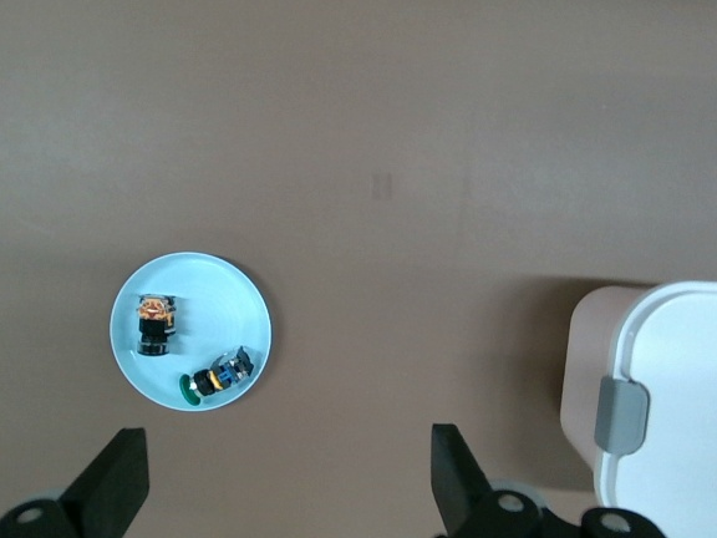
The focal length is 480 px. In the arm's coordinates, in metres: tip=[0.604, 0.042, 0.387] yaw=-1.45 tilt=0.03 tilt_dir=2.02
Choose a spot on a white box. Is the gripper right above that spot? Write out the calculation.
White box: at (667, 386)
Going straight down, the gripper lands at: (322, 275)
Gap right in the image ≈ 0.296 m
Gap up in the image ≈ -0.078 m
Image right, in the arm's axes = (cos(yaw), sin(yaw)) = (cos(-1.45), sin(-1.45)) = (0.121, -0.993)
Image up, in the arm's axes = (-sin(yaw), cos(yaw)) = (0.993, 0.121)
Move = gap right * image right + gap up * image up = 0.296 * (0.121, -0.993) + (-0.078) * (0.993, 0.121) = (-0.042, -0.303) m
New position = tip + move = (0.604, 0.042) + (-0.042, -0.303) = (0.562, -0.261) m
Length of the move = sqrt((-0.042)^2 + (-0.303)^2) = 0.306 m
Lined up (within 0.02 m)? 0.306 >= 0.02, so no
